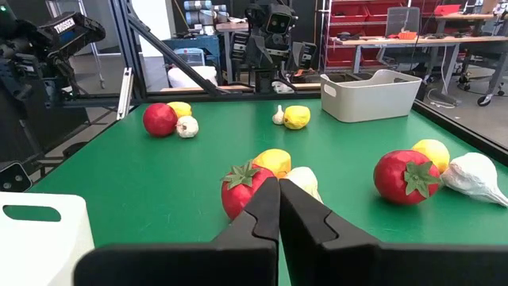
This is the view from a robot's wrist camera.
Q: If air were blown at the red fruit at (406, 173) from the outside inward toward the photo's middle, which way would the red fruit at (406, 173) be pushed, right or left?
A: left
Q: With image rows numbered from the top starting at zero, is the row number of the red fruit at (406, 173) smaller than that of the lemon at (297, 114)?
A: no
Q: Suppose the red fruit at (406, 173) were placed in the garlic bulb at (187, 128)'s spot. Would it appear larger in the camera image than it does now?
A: no
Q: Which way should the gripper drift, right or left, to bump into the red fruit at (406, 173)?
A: right
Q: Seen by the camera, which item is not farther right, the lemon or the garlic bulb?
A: the garlic bulb
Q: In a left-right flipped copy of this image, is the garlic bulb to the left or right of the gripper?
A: right
